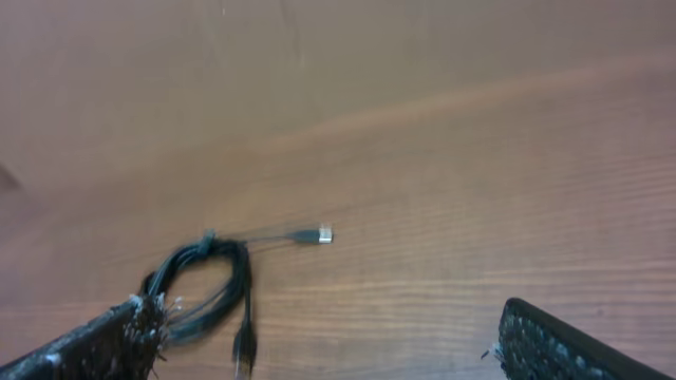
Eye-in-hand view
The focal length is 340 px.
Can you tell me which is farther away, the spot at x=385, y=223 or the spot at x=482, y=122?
spot at x=482, y=122

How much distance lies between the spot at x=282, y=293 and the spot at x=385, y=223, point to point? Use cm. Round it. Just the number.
12

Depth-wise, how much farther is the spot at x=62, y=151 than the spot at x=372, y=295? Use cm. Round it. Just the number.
49

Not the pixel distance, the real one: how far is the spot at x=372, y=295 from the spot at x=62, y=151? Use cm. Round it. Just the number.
83

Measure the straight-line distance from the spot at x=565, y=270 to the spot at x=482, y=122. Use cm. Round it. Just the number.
26

